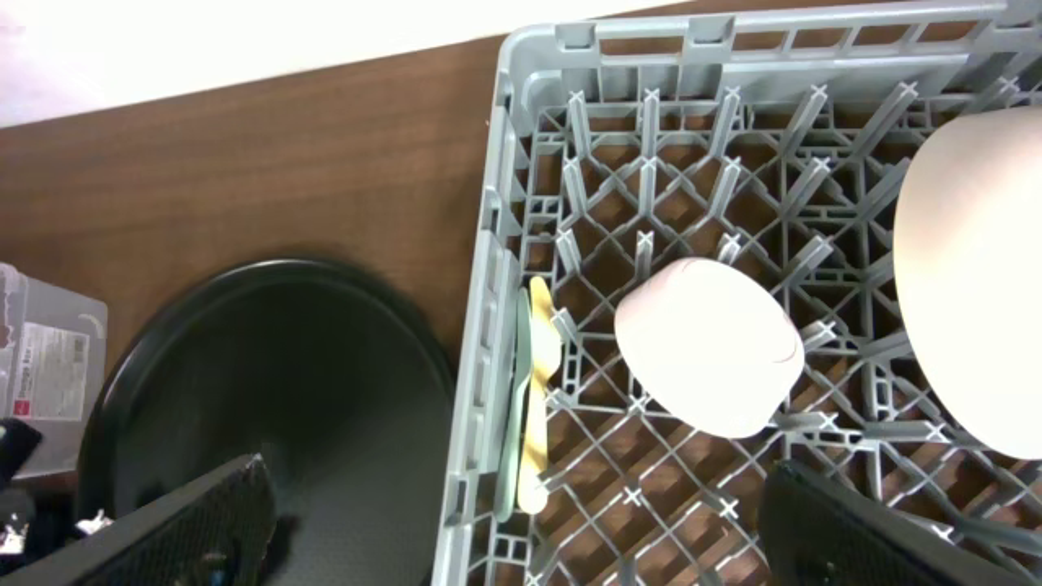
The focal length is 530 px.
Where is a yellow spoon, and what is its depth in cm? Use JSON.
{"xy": [533, 495], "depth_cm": 37.7}
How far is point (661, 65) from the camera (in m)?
0.394
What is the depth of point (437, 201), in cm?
49.4
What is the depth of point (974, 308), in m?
0.256
